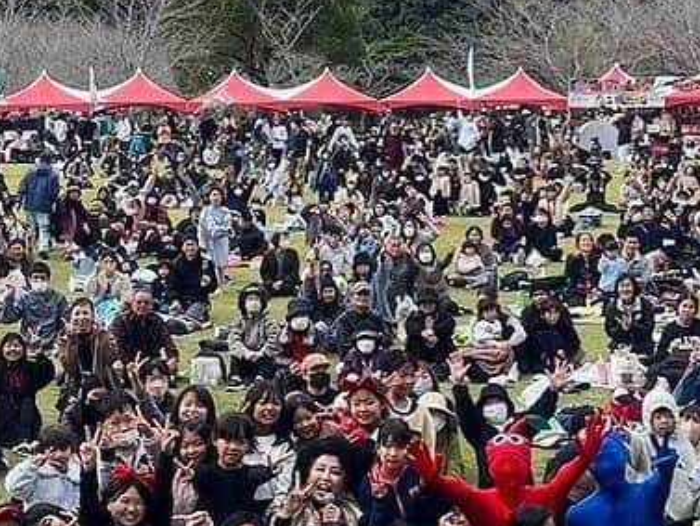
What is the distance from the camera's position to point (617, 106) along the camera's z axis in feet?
130

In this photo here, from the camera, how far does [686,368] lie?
12.0 metres

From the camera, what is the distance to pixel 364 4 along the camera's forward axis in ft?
214

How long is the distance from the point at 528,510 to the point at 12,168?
30.3m

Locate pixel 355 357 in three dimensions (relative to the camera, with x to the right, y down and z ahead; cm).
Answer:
(4, 63, 1192)

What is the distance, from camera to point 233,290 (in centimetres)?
1980

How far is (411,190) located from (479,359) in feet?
42.2

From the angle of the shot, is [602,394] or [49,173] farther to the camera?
[49,173]

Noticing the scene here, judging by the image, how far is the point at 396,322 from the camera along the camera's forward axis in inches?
621

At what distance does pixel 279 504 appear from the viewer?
6728 mm

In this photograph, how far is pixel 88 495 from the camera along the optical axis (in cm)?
675

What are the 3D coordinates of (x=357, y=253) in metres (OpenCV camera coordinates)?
(0.08, -0.10, 18.23)

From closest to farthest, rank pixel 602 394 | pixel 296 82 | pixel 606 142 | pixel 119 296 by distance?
pixel 602 394 → pixel 119 296 → pixel 606 142 → pixel 296 82

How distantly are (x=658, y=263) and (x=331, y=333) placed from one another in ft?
15.6

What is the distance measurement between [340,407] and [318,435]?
31.4 inches

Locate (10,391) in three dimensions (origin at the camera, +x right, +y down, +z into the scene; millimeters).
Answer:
(-2145, 808, 11589)

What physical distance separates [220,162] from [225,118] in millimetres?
11769

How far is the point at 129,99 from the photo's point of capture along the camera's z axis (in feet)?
113

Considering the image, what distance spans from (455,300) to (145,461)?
11665 mm

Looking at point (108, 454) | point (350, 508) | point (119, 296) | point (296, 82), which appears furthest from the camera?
point (296, 82)

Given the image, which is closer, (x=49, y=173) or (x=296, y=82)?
(x=49, y=173)

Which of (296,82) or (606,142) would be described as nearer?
(606,142)

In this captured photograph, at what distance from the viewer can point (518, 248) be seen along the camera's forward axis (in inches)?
833
